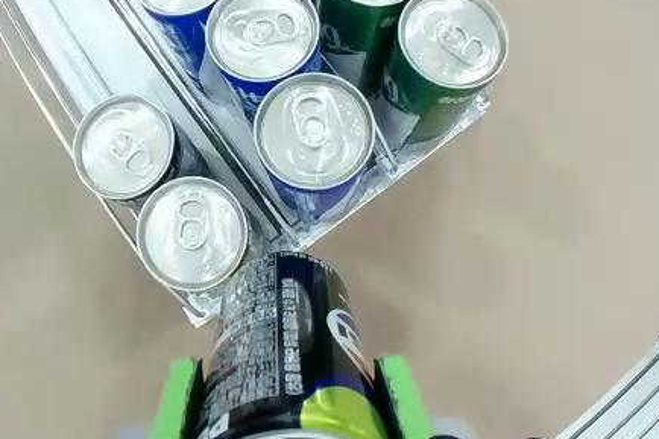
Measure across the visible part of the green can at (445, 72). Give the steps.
Real span ~ 4.7 cm
Opposite edges: (390, 56), (488, 85)
Span in the image = sqrt((488 - 390)**2 + (85 - 56)**2) = 102 px
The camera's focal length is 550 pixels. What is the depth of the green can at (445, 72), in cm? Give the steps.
Distance from the camera = focal length * real span / span in the image = 550 * 4.7 / 102 = 25.3 cm
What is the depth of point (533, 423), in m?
0.344
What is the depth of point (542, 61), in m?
0.375
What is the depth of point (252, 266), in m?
0.195
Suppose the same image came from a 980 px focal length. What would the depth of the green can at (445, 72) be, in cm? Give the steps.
Distance from the camera = focal length * real span / span in the image = 980 * 4.7 / 102 = 45.2 cm
